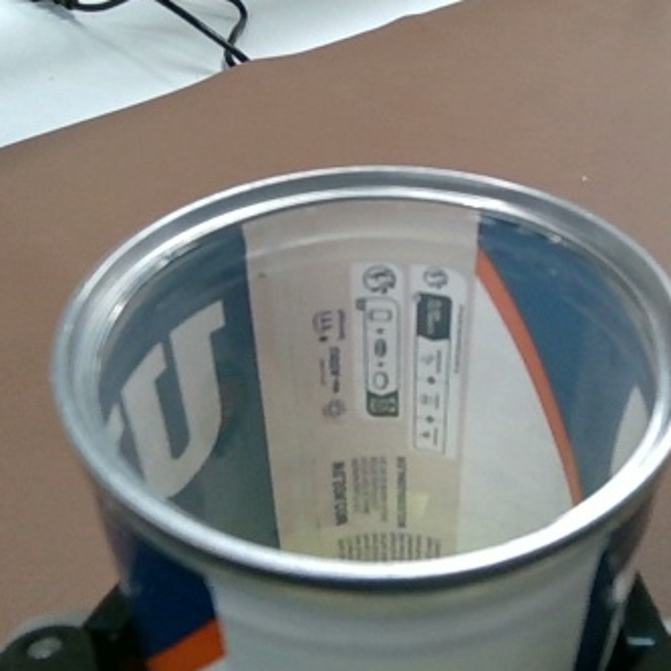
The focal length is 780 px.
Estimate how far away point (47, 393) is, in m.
0.34
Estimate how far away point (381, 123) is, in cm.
57.0
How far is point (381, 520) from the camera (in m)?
0.19
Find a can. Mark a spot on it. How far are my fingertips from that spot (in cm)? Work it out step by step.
Where the fingertips would meet: pixel (392, 592), depth ≈ 16.4 cm
Can: pixel (375, 404), depth ≈ 17.5 cm
Ahead = object depth - fingertip depth = 17.5 - 16.4 = 1.1 cm
Right of the fingertips ≈ -0.4 cm
Down from the fingertips ≈ -3.8 cm
Straight-line distance = sqrt(ahead^2 + right^2 + down^2) = sqrt(1.1^2 + (-0.4)^2 + (-3.8)^2) = 4.0 cm
